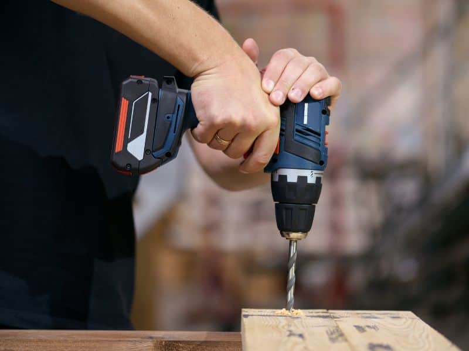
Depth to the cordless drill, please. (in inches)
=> 33.3
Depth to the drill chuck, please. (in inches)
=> 33.3
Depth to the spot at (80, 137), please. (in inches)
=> 36.9
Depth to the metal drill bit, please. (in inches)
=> 33.4
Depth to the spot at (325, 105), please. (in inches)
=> 33.9
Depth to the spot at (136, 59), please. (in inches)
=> 39.2
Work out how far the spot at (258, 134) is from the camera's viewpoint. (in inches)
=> 32.2
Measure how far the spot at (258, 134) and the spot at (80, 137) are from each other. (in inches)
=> 8.6
